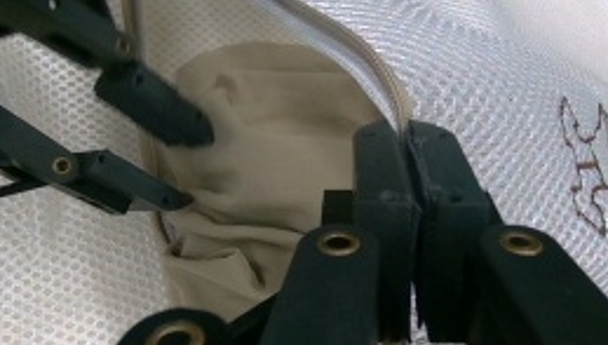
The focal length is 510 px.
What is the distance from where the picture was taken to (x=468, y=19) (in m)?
0.311

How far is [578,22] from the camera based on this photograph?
34.8 cm

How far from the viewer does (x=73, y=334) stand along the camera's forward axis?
0.216 metres

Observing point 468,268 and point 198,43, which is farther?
point 198,43

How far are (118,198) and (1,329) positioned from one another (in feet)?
0.275

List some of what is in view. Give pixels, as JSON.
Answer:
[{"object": "beige cloth", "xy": [271, 118]}, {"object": "white mesh laundry bag", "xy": [517, 26]}]

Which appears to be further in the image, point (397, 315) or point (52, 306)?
point (52, 306)

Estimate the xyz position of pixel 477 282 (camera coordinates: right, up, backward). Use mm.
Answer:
(24, -15, -70)

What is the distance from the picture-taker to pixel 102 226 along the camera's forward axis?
0.751ft

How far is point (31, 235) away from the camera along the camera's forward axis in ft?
0.719

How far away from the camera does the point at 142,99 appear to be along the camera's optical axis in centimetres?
17.5

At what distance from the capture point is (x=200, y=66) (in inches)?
8.36

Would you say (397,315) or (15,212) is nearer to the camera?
(397,315)

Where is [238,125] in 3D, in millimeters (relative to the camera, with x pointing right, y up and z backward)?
(-26, 19, -208)

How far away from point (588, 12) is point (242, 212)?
310 mm

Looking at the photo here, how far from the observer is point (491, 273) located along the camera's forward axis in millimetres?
65
